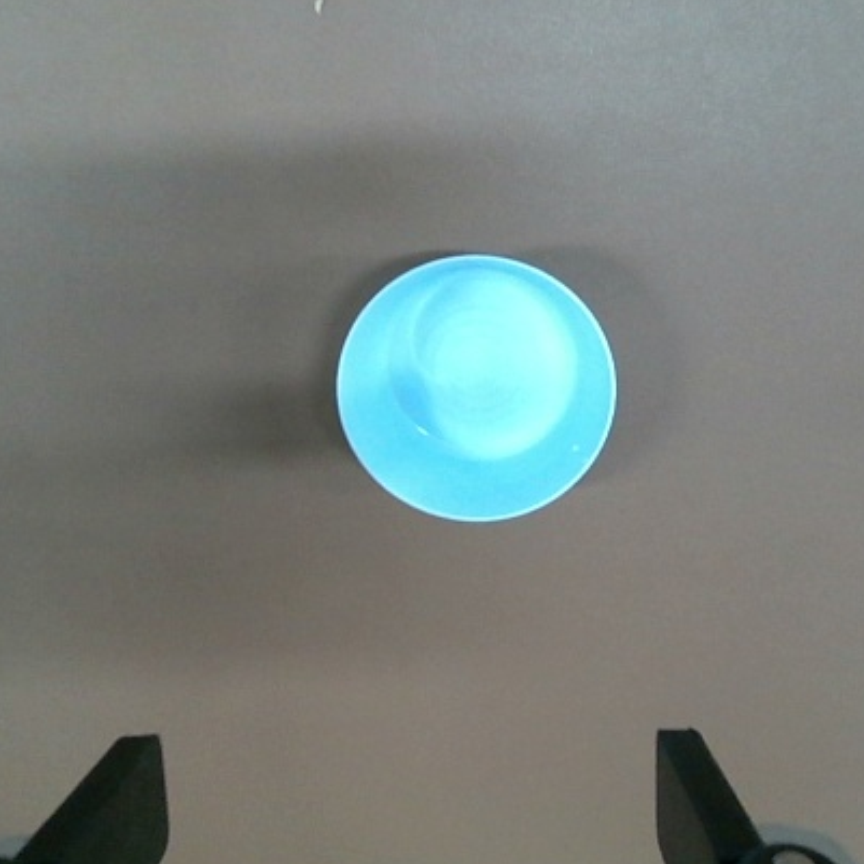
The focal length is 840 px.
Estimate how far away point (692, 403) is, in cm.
39.5
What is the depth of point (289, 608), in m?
0.448
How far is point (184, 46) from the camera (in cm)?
34.9
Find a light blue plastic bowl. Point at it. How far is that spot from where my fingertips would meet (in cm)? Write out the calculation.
Where the fingertips would meet: at (411, 746), depth ≈ 16.4 cm
Light blue plastic bowl: at (477, 384), depth ≈ 39.1 cm
Forward = object depth - fingertip depth = 39.1 - 16.4 = 22.7 cm
Right of the fingertips ≈ 1.6 cm
Down from the fingertips ≈ -8.7 cm
Total distance = √(forward² + right² + down²) = √(22.7² + 1.6² + (-8.7)²) = 24.4 cm
